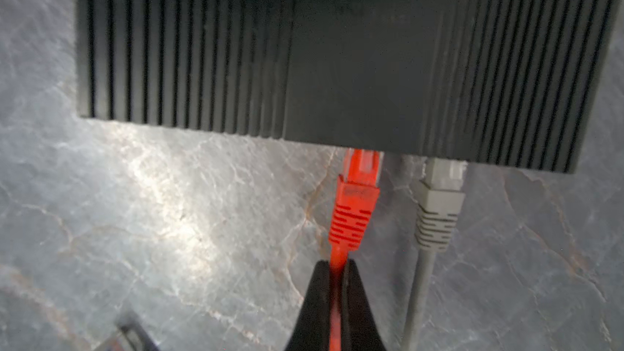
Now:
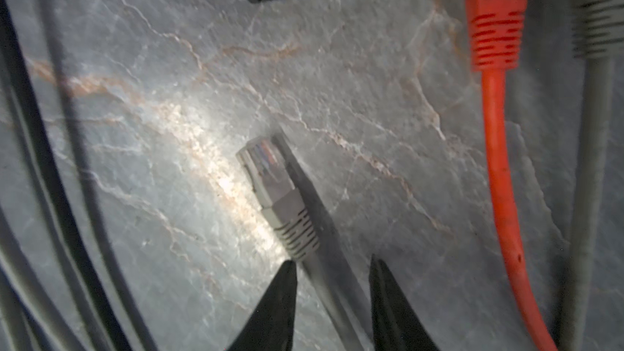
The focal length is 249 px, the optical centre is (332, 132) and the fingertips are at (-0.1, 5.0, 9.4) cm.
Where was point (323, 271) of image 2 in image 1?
out of view
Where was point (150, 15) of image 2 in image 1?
[11, 185]
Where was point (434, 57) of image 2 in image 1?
[303, 253]
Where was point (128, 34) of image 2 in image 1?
out of view
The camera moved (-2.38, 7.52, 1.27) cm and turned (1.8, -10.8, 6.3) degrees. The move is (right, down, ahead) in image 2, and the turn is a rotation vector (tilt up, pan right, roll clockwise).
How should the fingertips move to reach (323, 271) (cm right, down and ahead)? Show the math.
Same point in image 1: out of view, so can't triangulate
Estimated depth ≈ 10.3 cm
Right of the camera ≈ -0.4 cm
Down from the camera ≈ 5.4 cm
Offset = (right, down, depth) - fingertips = (-0.4, 5.4, 10.3) - (-0.1, 5.0, 9.4) = (-0.3, 0.4, 0.9) cm
Would closing now pinch that exact spot? maybe
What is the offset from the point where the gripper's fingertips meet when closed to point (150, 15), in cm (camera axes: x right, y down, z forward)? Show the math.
Same point in image 1: (11, 185)
Lens distortion: small
With the camera's turn undone = (11, 185) rotated by (-1.8, 10.8, -6.3) degrees = (117, 209)
Disparity in y = 209 - 15 = 194 px
Pixels from centre = 209 - 132 = 77 px
Depth = (focal length × move down - pixels from centre × move ahead) / disparity = (249 × 7.52 - 77 × 1.27) / 194 = (1872.48 - 97.79) / 194 = 1774.69 / 194 = 9.1 cm
Right of the camera ≈ -6.7 cm
Down from the camera ≈ -4.0 cm
Offset = (right, down, depth) - fingertips = (-6.7, -4.0, 9.1) - (-0.1, 5.0, 9.4) = (-6.6, -9.0, -0.3) cm
Would closing now pinch that exact spot? no
